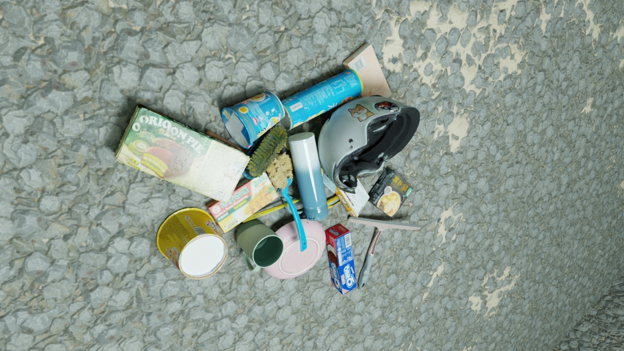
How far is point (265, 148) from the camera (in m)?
0.979
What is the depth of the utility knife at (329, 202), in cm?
120.1
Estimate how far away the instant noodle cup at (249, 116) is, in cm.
96.7
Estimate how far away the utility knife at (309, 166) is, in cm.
111.0
